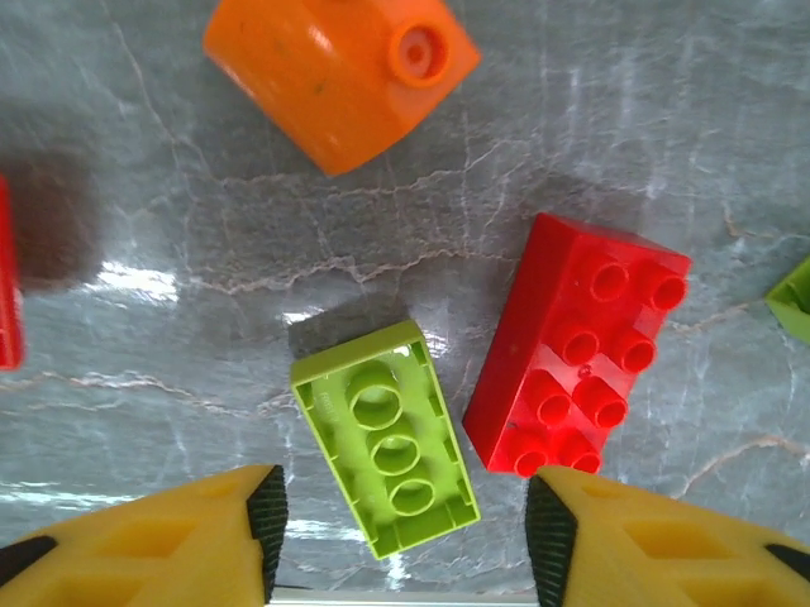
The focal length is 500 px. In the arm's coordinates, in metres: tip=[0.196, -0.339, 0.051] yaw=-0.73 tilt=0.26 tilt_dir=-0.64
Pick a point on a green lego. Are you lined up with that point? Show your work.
Green lego: at (370, 397)
Where the gripper would land: (374, 400)
Error right in the image ≈ -0.001 m
Error up in the image ≈ -0.001 m
Image right, in the arm's axes = (cos(yaw), sin(yaw)) = (cos(-0.73), sin(-0.73)) = (0.745, -0.667)
Image up, in the arm's axes = (-sin(yaw), cos(yaw)) = (0.667, 0.745)
Move = error right * image right + error up * image up = -0.001 * (0.745, -0.667) + (-0.001) * (0.667, 0.745) = (-0.001, 0.000) m
New position = tip + move = (0.196, -0.339) + (-0.001, 0.000) = (0.195, -0.339) m
Distance to move = sqrt((-0.001)^2 + 0.000^2) = 0.001 m
Lined up (within 0.02 m)? 0.001 < 0.02, so yes
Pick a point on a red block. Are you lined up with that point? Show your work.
Red block: at (595, 294)
Where the gripper would land: (374, 400)
Error right in the image ≈ 0.047 m
Error up in the image ≈ 0.027 m
Image right, in the arm's axes = (cos(yaw), sin(yaw)) = (cos(-0.73), sin(-0.73)) = (0.745, -0.667)
Image up, in the arm's axes = (-sin(yaw), cos(yaw)) = (0.667, 0.745)
Move = error right * image right + error up * image up = 0.047 * (0.745, -0.667) + 0.027 * (0.667, 0.745) = (0.053, -0.011) m
New position = tip + move = (0.196, -0.339) + (0.053, -0.011) = (0.249, -0.350) m
Distance to move = sqrt(0.053^2 + (-0.011)^2) = 0.054 m
Lined up (within 0.02 m)? 0.054 >= 0.02, so no
